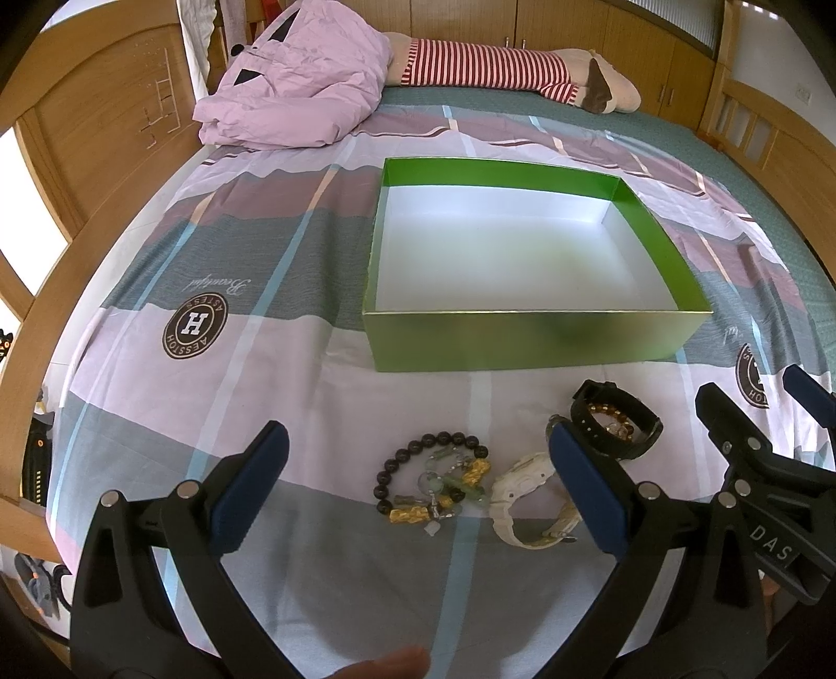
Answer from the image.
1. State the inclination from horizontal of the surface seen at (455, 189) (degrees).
Approximately 85°
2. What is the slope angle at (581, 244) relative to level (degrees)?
Approximately 1°
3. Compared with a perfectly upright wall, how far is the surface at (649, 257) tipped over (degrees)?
Approximately 0°
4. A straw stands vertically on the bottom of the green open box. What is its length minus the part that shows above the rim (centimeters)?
Approximately 6.8 cm
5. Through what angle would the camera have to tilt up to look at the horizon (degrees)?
Approximately 57°
